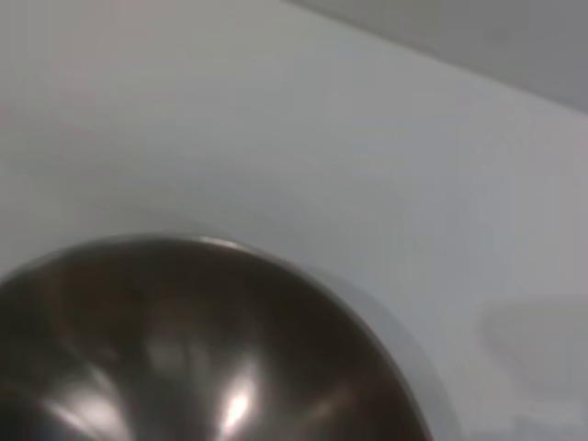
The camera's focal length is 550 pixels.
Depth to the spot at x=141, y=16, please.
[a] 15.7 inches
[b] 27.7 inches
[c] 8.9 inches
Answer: [a] 15.7 inches
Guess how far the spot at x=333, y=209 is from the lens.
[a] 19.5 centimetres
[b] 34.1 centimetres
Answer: [b] 34.1 centimetres
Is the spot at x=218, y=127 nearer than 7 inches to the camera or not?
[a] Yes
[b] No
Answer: [b] No
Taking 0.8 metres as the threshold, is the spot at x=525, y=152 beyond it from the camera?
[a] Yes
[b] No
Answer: [b] No
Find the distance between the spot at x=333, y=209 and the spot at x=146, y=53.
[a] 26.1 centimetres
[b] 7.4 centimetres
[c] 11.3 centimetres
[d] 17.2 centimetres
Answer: [d] 17.2 centimetres
